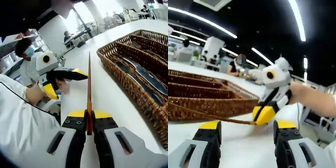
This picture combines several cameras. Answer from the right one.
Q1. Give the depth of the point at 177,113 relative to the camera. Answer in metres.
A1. 0.105 metres

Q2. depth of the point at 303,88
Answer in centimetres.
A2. 25.1 centimetres

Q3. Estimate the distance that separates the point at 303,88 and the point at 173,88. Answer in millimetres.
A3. 386 millimetres

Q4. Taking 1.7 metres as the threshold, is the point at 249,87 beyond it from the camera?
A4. no

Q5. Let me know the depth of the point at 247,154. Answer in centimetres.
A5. 11.1 centimetres

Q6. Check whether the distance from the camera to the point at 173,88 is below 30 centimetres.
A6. yes

